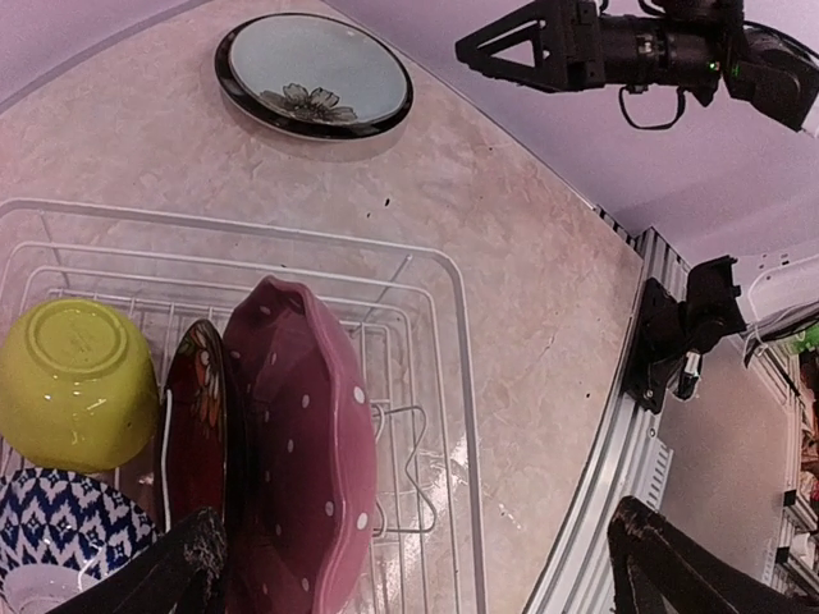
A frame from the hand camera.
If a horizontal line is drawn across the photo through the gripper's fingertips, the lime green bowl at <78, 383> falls above it.
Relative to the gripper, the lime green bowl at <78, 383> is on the left.
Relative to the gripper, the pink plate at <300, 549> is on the left.
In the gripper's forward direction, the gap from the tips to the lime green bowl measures 8 cm.
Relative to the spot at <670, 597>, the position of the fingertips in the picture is higher.
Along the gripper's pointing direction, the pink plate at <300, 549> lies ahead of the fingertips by 3 cm.
